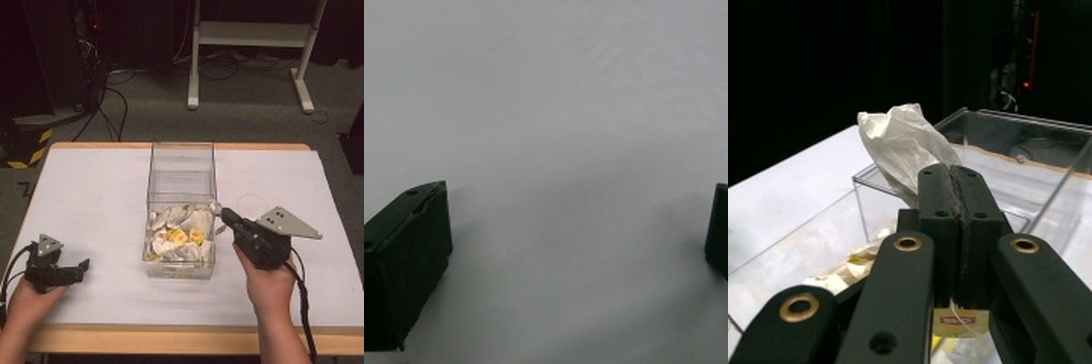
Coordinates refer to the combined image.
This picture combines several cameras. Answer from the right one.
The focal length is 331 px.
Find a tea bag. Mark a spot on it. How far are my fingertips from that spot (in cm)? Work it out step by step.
Where the fingertips would meet: pixel (945, 201), depth ~ 11.2 cm
Tea bag: pixel (902, 149), depth ~ 13.1 cm
Ahead = object depth - fingertip depth = 13.1 - 11.2 = 1.9 cm
Right of the fingertips ~ -1.6 cm
Down from the fingertips ~ -1.9 cm
Straight-line distance = sqrt(ahead**2 + right**2 + down**2) = sqrt(1.9**2 + (-1.6)**2 + (-1.9)**2) = 3.1 cm
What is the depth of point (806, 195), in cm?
48.6
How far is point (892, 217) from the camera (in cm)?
29.0
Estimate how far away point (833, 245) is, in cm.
28.9
